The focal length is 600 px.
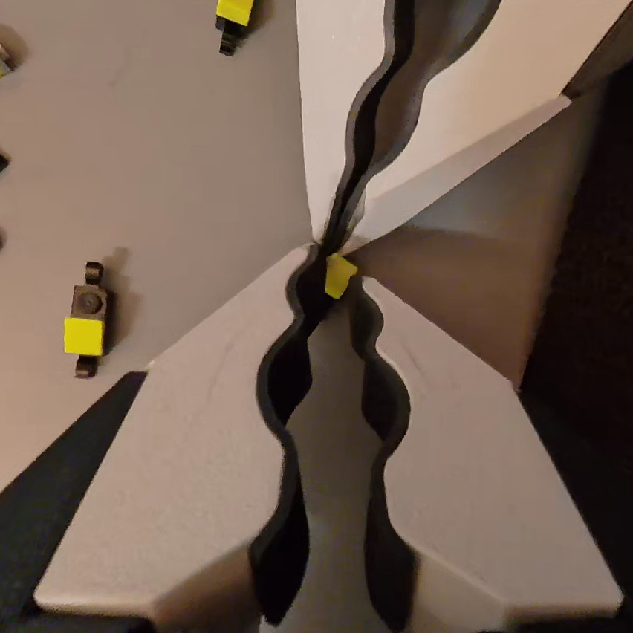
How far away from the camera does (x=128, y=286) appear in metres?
0.15

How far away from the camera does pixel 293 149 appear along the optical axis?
0.16m

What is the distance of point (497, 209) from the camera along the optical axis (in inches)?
6.81

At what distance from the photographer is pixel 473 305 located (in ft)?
0.56

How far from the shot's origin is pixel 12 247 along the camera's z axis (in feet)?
0.49

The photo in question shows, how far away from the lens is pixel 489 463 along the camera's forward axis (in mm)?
80

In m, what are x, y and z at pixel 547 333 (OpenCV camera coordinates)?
(0.067, 0.005, 0.169)

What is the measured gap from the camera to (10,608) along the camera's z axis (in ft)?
0.21

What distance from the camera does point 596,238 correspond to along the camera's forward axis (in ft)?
0.55

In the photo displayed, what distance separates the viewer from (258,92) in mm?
163
